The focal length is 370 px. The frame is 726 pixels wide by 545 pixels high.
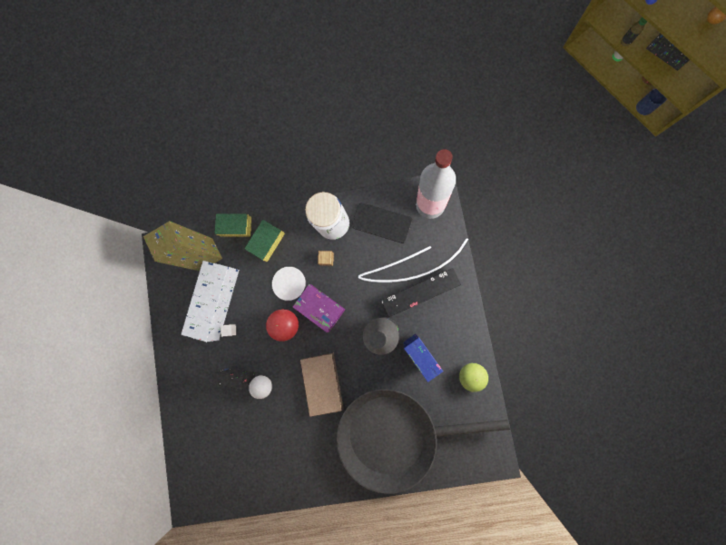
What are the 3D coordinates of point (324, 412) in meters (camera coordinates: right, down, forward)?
(-0.096, 0.351, 0.922)

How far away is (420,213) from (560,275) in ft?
3.585

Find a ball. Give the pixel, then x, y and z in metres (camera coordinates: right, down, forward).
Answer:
(259,387), at (-0.256, 0.286, 0.917)

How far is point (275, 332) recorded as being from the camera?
0.912 m

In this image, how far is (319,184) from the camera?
6.212 ft

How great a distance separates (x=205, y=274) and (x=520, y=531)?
0.887 meters

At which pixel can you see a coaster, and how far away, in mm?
[289,283], 992 mm

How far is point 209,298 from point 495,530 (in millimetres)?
810

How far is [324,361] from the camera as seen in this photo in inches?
36.84

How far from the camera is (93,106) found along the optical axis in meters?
2.076

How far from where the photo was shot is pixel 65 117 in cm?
208.6

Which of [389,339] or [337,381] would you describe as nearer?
[389,339]

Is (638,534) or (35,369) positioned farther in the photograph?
(638,534)

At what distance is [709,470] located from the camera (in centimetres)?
157.9

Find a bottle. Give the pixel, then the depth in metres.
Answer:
(380, 337), 0.659 metres

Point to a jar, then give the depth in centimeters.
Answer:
[327,215], 85.8 centimeters

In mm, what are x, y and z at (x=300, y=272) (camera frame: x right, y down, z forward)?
(-167, 1, 992)

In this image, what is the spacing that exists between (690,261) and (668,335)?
35.7 centimetres

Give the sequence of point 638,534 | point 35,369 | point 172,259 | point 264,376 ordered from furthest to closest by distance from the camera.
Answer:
point 638,534
point 264,376
point 172,259
point 35,369

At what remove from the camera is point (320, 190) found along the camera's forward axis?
189.0cm

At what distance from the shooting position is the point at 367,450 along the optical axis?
3.031ft
